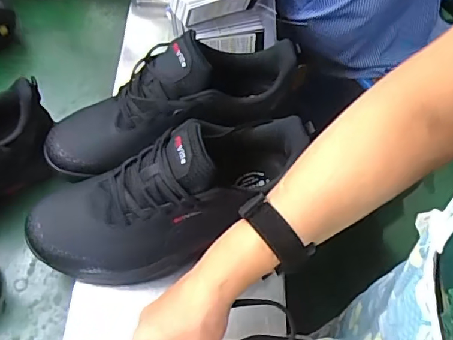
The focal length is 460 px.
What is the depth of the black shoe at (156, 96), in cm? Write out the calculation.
Edges: (44, 143), (298, 58)
True span parallel to the image plane ≈ 30.4 cm
Apparent span = sqrt((298 - 44)^2 + (143 - 58)^2) = 268 px
Depth = focal length * true span / apparent span = 460 * 30.4 / 268 = 52.2 cm
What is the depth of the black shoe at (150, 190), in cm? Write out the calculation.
Edges: (42, 262), (303, 123)
True span parallel to the image plane ≈ 31.3 cm
Apparent span = sqrt((303 - 42)^2 + (262 - 123)^2) = 296 px
Depth = focal length * true span / apparent span = 460 * 31.3 / 296 = 48.6 cm
